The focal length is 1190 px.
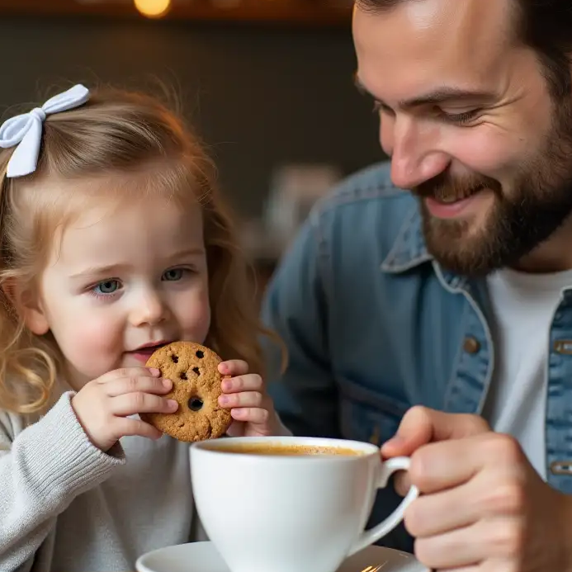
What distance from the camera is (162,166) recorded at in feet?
4.77

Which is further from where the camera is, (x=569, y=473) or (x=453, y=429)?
(x=569, y=473)

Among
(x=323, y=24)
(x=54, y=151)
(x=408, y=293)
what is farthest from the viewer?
(x=323, y=24)

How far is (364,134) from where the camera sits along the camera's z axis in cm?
444

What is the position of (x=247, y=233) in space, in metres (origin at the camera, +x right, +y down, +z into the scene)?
(-0.13, -0.18, 3.94)

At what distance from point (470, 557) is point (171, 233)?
57 cm

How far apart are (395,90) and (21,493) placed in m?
0.66

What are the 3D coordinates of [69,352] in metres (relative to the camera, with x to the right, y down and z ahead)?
(-0.25, 0.08, 1.38)

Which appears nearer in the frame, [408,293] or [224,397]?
[224,397]

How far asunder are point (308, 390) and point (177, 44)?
108 inches

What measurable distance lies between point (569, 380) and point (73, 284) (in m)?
0.68

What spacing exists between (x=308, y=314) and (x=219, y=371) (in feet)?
1.98

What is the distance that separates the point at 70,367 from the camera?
1486 mm

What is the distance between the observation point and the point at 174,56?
4.30m

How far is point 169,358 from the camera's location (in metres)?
1.24

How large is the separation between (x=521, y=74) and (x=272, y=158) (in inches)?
114

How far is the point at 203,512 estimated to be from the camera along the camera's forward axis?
0.97 m

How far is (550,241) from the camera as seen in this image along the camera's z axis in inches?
65.0

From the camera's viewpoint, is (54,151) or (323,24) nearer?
(54,151)

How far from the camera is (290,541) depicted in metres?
0.92

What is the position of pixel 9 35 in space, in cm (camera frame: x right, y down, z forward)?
(-98, -89, 416)

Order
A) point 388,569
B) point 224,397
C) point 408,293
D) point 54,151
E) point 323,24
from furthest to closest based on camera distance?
point 323,24
point 408,293
point 54,151
point 224,397
point 388,569

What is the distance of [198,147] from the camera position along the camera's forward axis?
157 cm
